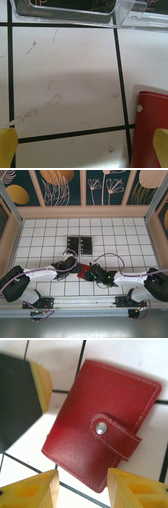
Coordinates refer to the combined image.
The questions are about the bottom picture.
Am I right that the card holder at column 90, row 441 is wider than 0.18 metres? Write 1 for yes and 0 for no.
0
Please report the distance between the lens and the card holder at column 90, row 441. (Unit: m)
Around 0.120 metres.
